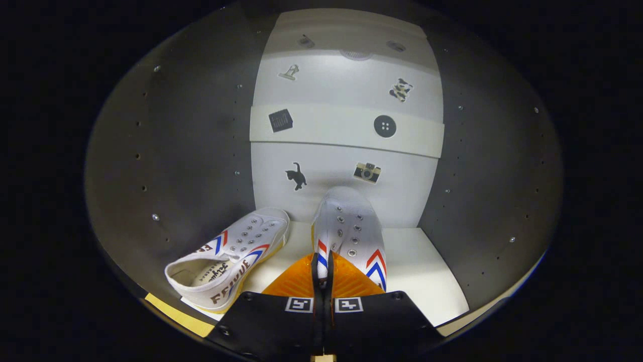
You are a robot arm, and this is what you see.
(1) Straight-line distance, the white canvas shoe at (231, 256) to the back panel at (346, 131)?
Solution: I get 0.254 m.
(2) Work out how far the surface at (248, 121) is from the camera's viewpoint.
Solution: The camera is 0.243 m from the surface at (248, 121).
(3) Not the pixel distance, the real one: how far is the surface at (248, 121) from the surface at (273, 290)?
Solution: Just about 0.280 m.
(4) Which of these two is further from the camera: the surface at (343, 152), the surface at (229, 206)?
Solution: The surface at (343, 152), I'd say.
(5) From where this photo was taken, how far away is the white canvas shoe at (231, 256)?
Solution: It's 0.139 m away.
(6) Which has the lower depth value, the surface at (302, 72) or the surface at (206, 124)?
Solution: the surface at (206, 124)
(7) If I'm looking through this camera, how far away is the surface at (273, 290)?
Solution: Its depth is about 0.080 m.
